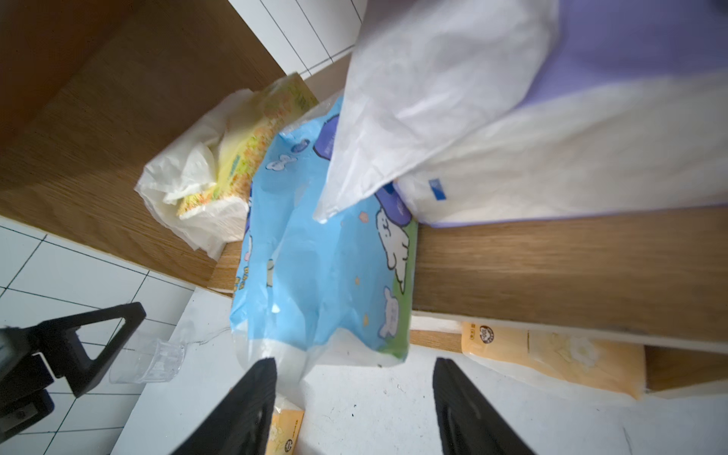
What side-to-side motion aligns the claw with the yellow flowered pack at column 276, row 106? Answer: The sideways correction needed to align the end effector with the yellow flowered pack at column 276, row 106 is 0.062m to the left.
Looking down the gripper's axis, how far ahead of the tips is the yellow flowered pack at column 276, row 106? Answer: The fingertips would draw level with the yellow flowered pack at column 276, row 106 after a forward move of 0.147m.
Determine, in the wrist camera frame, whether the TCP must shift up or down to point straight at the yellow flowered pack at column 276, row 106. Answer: To face the yellow flowered pack at column 276, row 106 head-on, the arm should shift in its camera frame up.
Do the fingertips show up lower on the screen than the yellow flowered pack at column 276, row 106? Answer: Yes.
